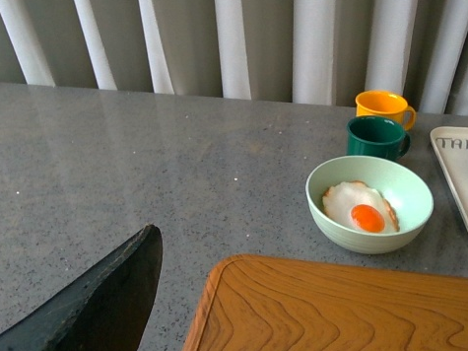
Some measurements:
To get the tool pointing straight at the wooden board @ [278, 322], which way do I go and by how much, in cm? Positive means right and up. Answer: [-1.1, -20.9]
